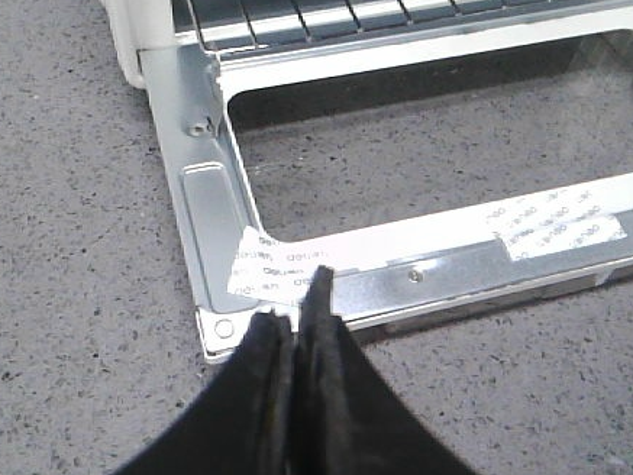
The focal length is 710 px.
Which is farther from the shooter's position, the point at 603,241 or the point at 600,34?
the point at 600,34

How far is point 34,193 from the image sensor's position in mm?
332

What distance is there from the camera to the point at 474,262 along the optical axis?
278 mm

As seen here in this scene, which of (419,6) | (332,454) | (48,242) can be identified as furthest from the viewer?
(419,6)

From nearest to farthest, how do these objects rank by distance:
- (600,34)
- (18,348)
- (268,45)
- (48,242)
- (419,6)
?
(18,348) < (48,242) < (268,45) < (419,6) < (600,34)

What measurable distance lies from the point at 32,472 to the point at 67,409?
0.081 ft

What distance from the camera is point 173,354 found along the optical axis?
0.939ft

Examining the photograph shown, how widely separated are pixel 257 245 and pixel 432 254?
69 millimetres

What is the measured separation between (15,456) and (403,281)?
6.09 inches

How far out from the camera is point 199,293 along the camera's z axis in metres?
0.262

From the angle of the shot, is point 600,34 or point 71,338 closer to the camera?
point 71,338

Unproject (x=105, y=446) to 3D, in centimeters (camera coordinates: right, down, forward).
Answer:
(-7.7, 7.6, 26.3)

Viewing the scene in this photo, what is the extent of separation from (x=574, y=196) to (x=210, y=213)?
0.500 ft

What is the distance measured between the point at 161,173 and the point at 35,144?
6.7 centimetres

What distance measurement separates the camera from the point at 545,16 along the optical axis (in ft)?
1.210

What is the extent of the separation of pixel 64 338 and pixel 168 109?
10.7 centimetres

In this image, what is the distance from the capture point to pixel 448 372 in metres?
0.287

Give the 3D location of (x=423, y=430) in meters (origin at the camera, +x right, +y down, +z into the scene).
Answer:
(0.012, 0.022, 0.084)

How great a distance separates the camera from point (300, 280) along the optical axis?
26.7 centimetres

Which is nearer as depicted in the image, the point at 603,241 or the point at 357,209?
the point at 603,241

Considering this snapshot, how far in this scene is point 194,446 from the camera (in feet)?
0.251

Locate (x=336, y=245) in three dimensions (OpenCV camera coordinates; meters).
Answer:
(0.008, 0.003, 0.279)

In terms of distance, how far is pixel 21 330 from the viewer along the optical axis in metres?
0.289
